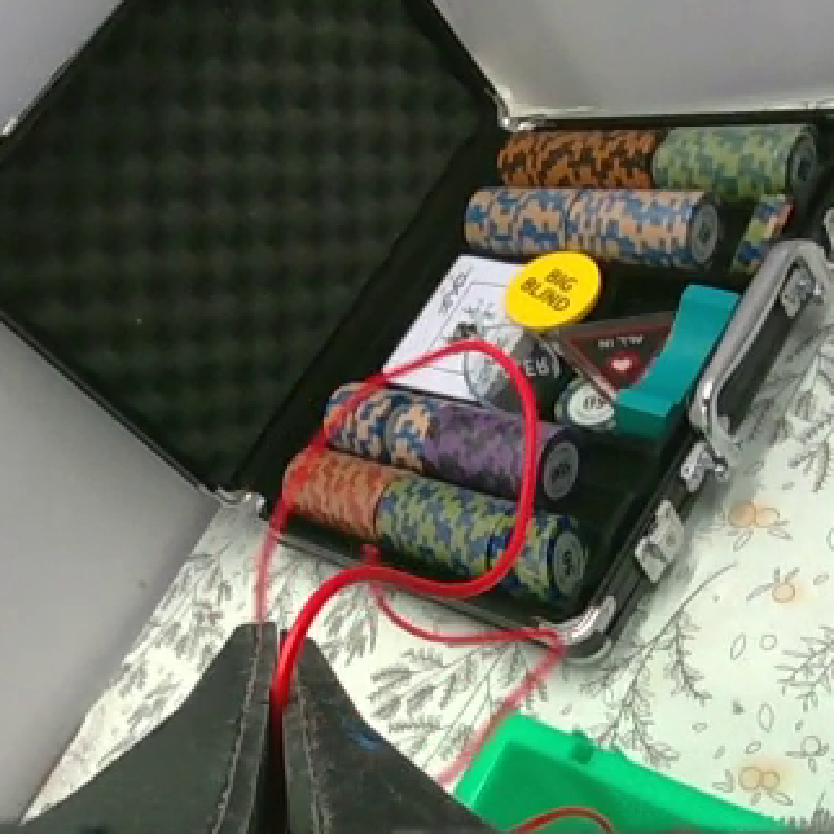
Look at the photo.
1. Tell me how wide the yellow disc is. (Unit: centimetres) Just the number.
4.9
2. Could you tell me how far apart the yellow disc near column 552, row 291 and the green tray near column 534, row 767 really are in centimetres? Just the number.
27.7
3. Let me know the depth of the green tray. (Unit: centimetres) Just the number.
34.0
